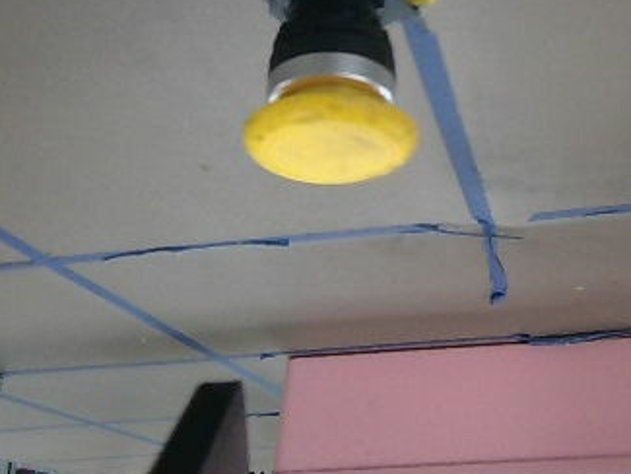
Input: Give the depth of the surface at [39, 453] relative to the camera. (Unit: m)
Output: 1.212 meters from the camera.
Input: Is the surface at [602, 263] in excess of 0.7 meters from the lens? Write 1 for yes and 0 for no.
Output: 0
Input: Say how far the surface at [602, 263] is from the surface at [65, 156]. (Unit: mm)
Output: My estimate is 294 millimeters.
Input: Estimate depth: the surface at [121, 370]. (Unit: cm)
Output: 76.2 centimeters or so.
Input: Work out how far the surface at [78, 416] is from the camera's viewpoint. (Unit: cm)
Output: Depth: 96.9 centimeters.
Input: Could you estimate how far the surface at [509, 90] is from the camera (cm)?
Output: It's about 32.0 centimeters away.
